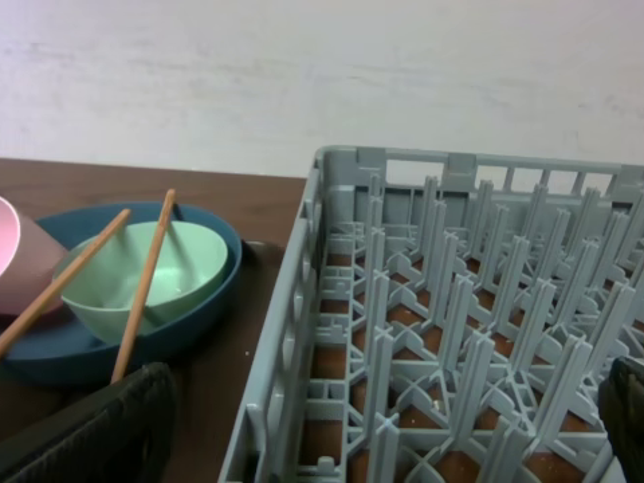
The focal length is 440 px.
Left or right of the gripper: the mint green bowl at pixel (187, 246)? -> left
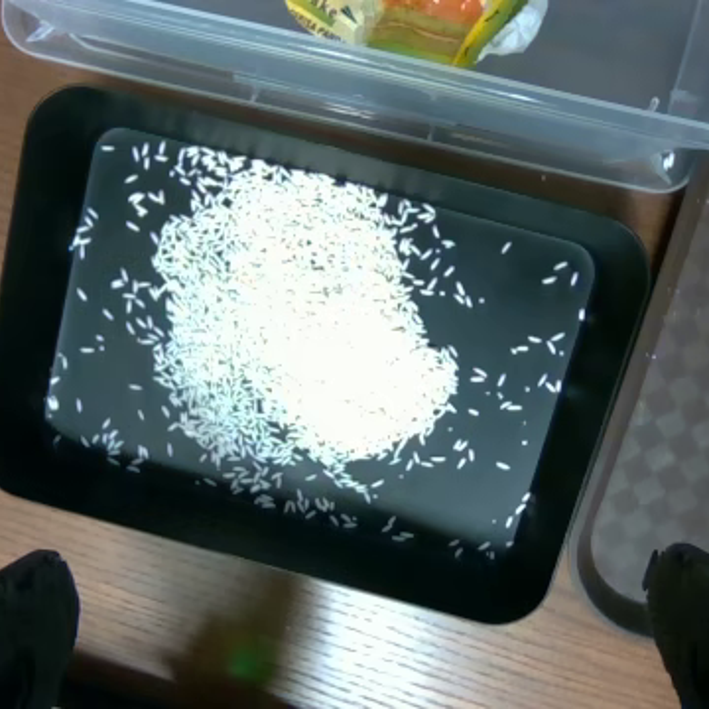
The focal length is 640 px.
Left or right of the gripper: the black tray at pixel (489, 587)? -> right
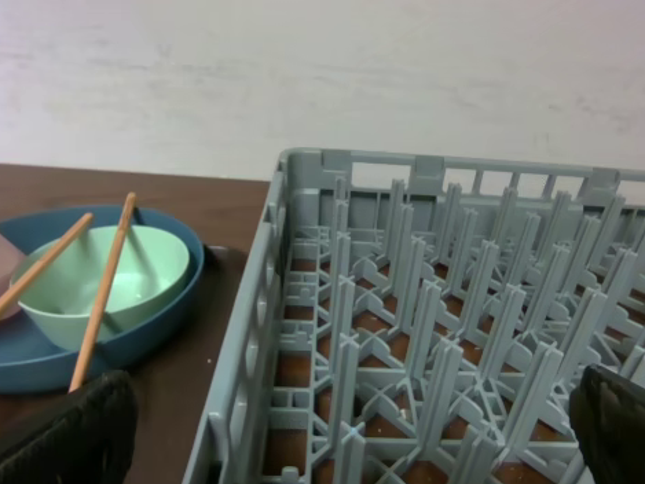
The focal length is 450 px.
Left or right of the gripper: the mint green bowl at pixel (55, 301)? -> left
